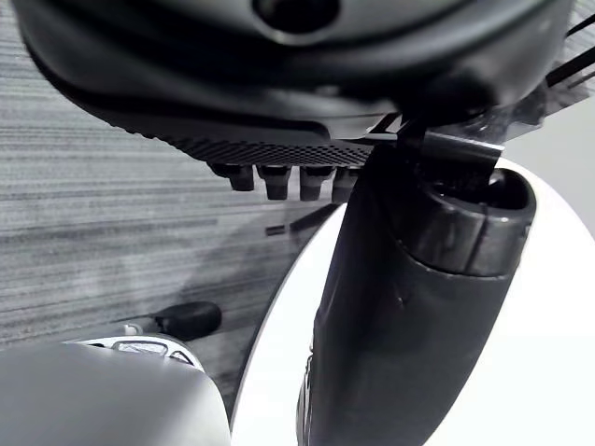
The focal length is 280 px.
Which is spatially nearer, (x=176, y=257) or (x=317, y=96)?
(x=317, y=96)

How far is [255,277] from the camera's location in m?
0.65

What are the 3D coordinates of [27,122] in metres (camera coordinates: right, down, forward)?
(-0.527, -0.196, 0.564)

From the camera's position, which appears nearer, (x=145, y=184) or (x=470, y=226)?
(x=470, y=226)

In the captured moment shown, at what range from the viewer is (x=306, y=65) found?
43mm

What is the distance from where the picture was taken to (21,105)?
1.859 feet

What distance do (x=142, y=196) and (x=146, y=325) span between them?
0.27m

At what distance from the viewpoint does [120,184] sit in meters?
0.59

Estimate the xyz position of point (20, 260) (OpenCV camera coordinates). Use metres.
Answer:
(-0.508, 0.070, 0.519)

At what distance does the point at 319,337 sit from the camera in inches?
2.64

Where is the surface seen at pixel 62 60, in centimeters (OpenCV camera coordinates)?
(-3.7, -2.6, 4.6)

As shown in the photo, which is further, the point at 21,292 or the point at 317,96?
the point at 21,292

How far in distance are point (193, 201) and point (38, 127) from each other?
1.035 ft

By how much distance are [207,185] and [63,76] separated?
24.91 inches

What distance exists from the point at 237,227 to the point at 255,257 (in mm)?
82

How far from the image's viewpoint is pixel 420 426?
5.9 cm

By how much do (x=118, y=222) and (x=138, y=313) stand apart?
0.623 feet

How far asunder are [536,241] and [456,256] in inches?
22.00

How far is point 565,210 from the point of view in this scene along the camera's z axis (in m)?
0.50

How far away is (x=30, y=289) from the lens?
0.52m

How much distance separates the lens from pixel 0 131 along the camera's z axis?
54.6cm
